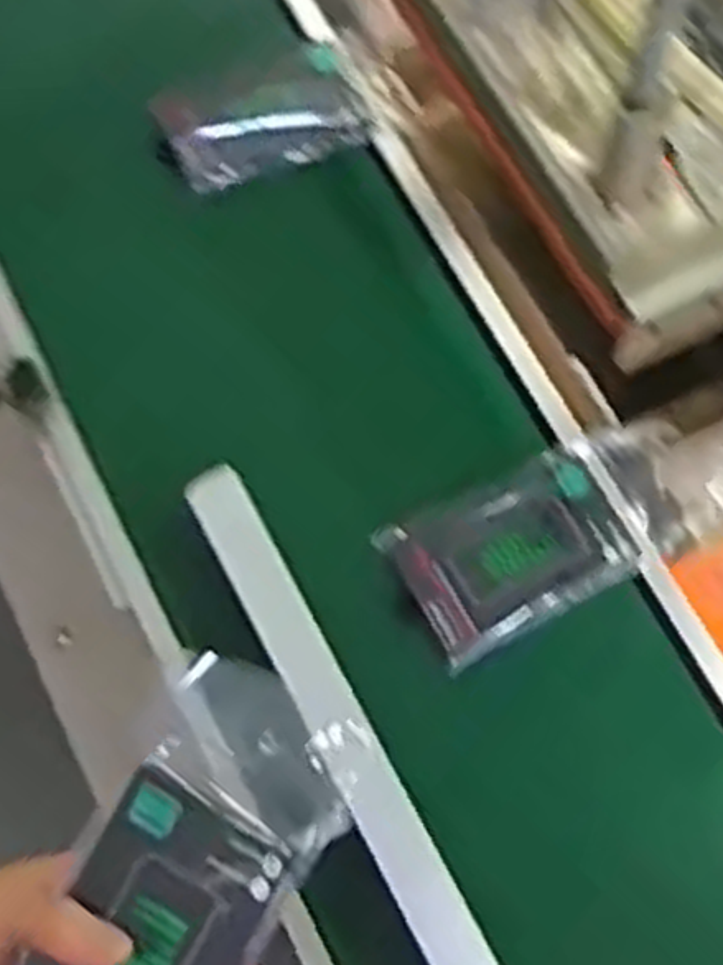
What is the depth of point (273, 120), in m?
0.837
